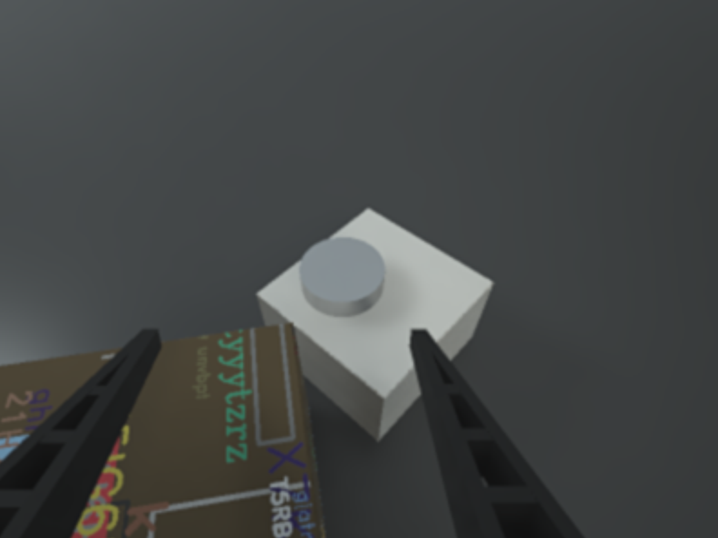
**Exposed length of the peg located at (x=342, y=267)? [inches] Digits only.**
0.4

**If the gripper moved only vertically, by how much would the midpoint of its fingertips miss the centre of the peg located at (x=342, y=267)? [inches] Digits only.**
2.1

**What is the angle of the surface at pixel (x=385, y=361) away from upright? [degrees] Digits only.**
90

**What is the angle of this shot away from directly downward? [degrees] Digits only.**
41

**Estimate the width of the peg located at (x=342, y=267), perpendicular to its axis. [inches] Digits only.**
1.3

